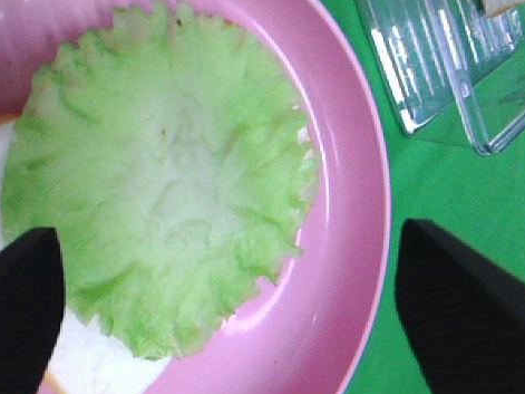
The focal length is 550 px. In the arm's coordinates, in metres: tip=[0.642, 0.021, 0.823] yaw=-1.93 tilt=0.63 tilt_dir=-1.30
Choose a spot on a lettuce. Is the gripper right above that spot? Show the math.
Lettuce: at (156, 220)
Where the gripper would land: (119, 213)
Offset right in the image ≈ 0.013 m
Offset up in the image ≈ -0.004 m
Image right, in the arm's axes = (cos(yaw), sin(yaw)) = (cos(-1.93), sin(-1.93)) = (-0.352, -0.936)
Image up, in the arm's axes = (-sin(yaw), cos(yaw)) = (0.936, -0.352)
Move = offset right × image right + offset up × image up = 0.013 × (-0.352, -0.936) + (-0.004) × (0.936, -0.352) = (-0.008, -0.011) m
Goal = tip + move = (0.642, 0.021) + (-0.008, -0.011) = (0.634, 0.010) m
Distance to move = √((-0.008)² + (-0.011)²) = 0.014 m
Lined up (within 0.02 m)? 0.014 < 0.02, so yes
